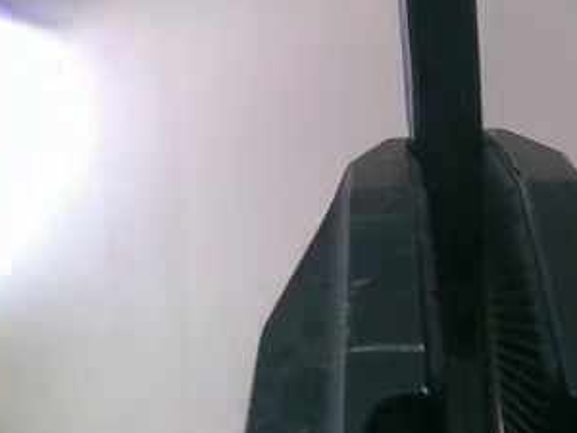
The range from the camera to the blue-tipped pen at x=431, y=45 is 82 mm.
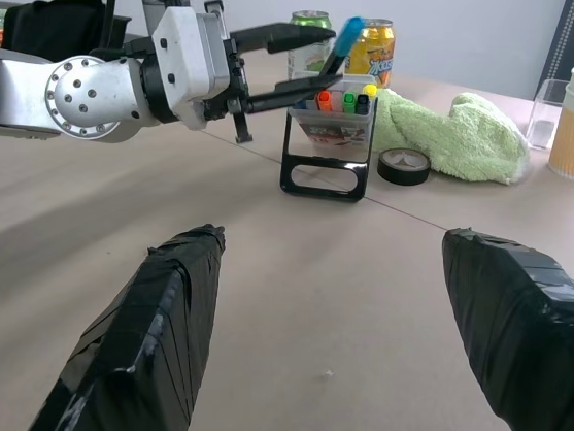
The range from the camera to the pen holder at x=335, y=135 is 371 mm.
